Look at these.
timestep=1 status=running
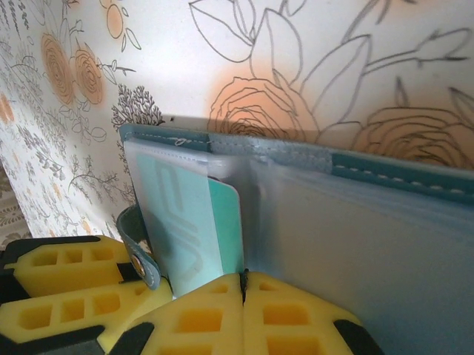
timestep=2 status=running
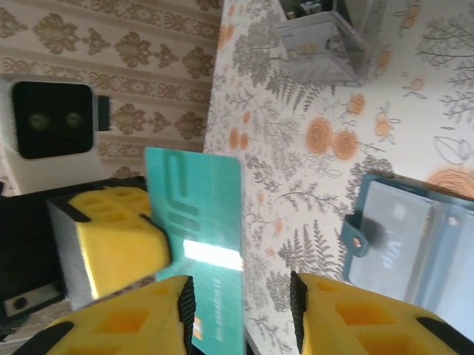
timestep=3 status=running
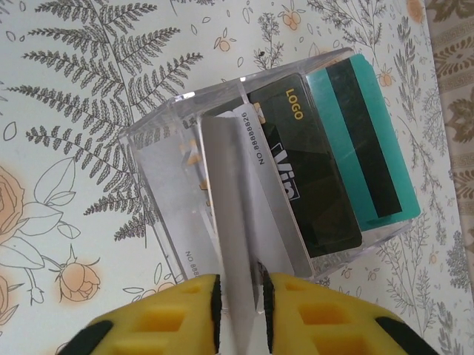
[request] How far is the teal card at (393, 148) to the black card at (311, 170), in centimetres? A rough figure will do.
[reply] 5
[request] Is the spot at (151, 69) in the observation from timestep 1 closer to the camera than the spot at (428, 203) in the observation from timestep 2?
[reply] yes
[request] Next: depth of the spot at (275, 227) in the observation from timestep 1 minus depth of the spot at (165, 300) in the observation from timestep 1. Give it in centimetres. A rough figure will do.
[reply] -5
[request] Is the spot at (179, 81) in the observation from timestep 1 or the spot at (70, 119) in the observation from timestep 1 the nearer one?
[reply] spot at (179, 81) in the observation from timestep 1
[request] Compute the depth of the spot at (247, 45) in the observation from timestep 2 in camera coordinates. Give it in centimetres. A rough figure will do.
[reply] 47
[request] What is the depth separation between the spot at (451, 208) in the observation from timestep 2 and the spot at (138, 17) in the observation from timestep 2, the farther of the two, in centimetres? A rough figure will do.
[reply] 38
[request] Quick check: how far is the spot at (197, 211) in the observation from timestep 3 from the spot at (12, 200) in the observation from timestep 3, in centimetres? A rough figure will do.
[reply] 8
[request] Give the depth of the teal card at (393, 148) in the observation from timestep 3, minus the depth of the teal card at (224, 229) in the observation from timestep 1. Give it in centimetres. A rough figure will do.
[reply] 6
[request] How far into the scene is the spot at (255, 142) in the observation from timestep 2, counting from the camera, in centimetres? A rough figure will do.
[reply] 44
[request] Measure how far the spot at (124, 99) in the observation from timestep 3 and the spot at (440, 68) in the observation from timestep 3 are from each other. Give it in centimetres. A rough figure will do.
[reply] 35
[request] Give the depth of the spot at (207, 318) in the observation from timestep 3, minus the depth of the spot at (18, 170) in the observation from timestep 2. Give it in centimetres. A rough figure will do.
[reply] -9
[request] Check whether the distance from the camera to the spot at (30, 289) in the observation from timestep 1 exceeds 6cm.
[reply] yes
